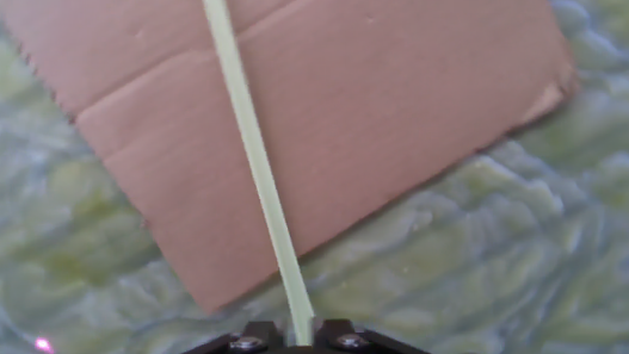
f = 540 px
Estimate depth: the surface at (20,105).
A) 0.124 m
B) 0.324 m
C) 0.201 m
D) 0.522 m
B
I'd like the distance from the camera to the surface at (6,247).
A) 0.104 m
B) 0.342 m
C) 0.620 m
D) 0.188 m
B
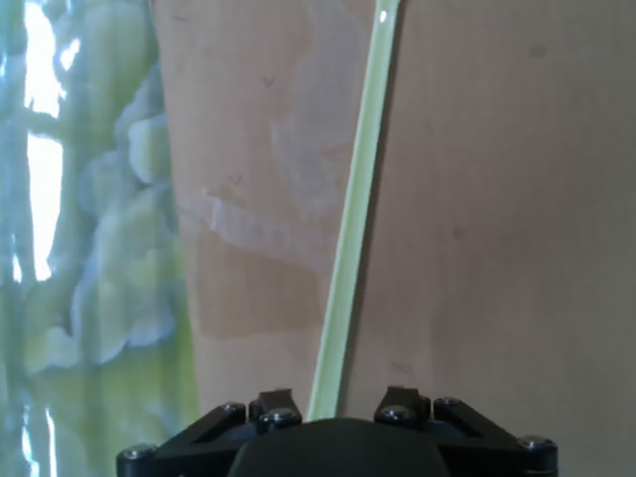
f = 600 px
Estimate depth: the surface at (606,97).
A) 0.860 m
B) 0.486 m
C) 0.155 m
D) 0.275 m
D
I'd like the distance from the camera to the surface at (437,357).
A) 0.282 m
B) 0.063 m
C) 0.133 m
A
